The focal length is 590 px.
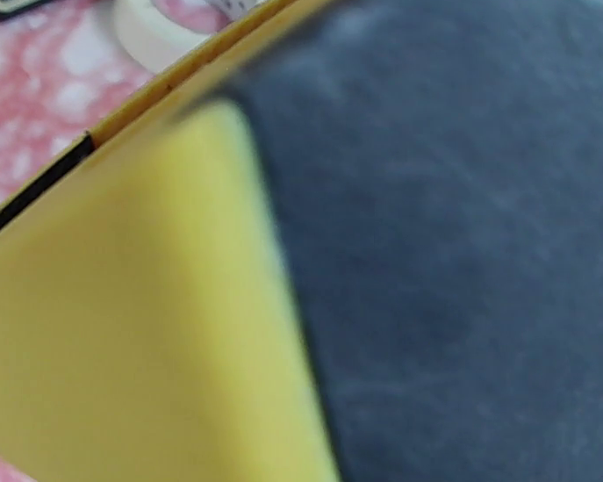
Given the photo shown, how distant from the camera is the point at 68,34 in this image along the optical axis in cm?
36.4

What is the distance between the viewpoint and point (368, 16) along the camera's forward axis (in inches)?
1.11

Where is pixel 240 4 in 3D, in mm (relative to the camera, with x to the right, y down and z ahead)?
(-44, -176, 417)

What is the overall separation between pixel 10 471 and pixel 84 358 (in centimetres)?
26.8

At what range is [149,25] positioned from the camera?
0.36 meters

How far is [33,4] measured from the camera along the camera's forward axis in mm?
347

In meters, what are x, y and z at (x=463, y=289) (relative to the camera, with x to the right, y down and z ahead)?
(0.009, 0.003, 0.034)

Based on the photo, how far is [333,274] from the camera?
31 millimetres

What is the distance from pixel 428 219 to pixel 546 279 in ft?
0.03

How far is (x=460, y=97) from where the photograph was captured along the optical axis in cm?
3.1

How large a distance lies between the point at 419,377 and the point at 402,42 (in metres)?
0.02

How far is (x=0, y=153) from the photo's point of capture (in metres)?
0.31

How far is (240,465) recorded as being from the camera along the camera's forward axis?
34 millimetres

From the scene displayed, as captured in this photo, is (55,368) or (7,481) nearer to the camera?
(55,368)

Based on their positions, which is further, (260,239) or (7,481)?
(7,481)

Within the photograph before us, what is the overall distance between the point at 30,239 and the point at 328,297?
19mm

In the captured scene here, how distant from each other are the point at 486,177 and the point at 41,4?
40.4cm

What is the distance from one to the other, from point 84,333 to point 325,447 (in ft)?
0.05

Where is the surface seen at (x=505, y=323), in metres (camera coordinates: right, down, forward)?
(0.013, 0.005, 0.035)

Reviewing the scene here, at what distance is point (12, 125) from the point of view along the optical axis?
12.62 inches
